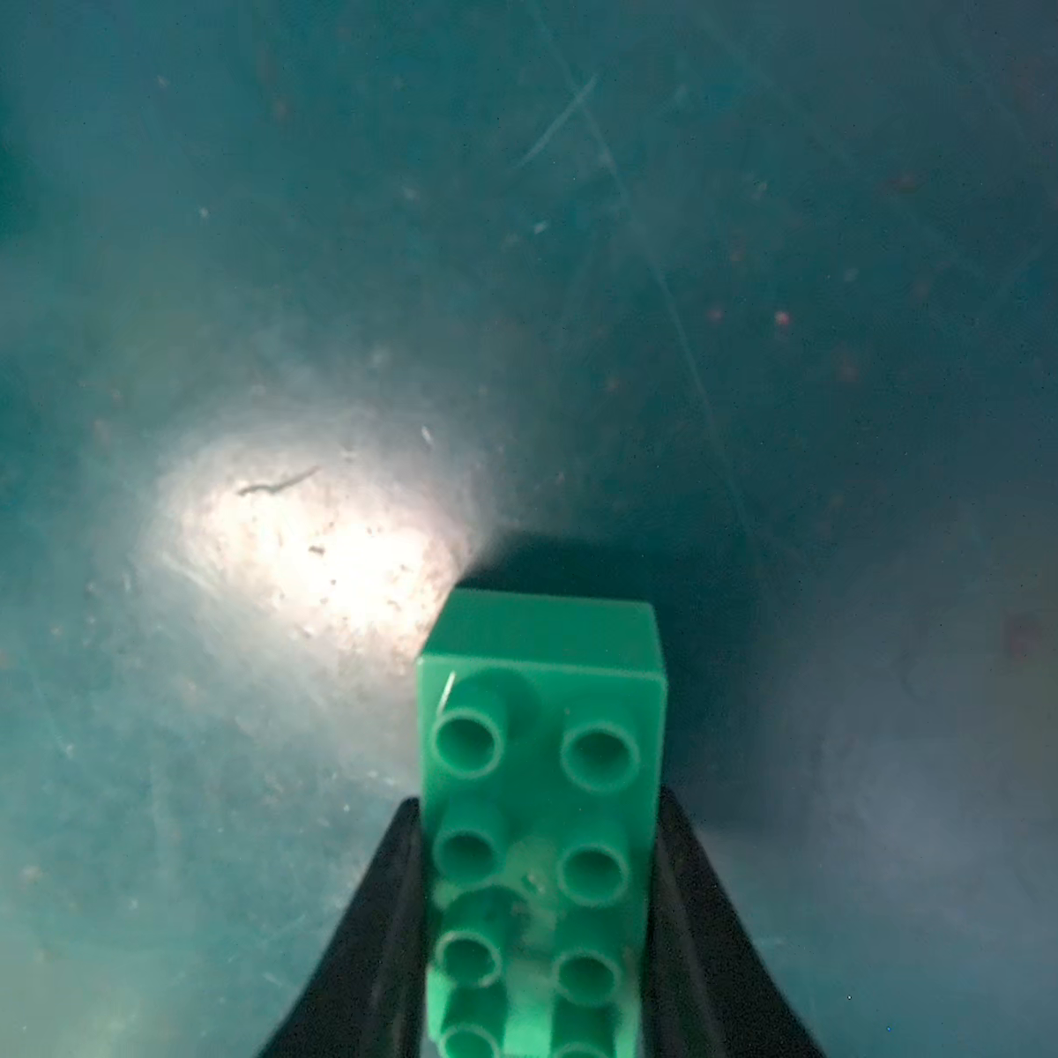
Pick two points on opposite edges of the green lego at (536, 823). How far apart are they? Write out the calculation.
True span ≈ 3.1 cm
Edge pixels: (424, 823), (655, 823)
Span in pixels = 655 − 424 = 231 px
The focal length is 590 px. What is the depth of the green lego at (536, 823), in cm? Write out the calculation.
Depth = focal length × true span ÷ span in pixels = 590 × 3.1 ÷ 231 = 7.9 cm
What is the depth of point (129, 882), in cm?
12.4
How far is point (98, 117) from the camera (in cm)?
8.5
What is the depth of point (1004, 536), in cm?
8.2
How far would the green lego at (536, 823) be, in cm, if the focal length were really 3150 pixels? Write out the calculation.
Depth = focal length × true span ÷ span in pixels = 3150 × 3.1 ÷ 231 = 42.3 cm
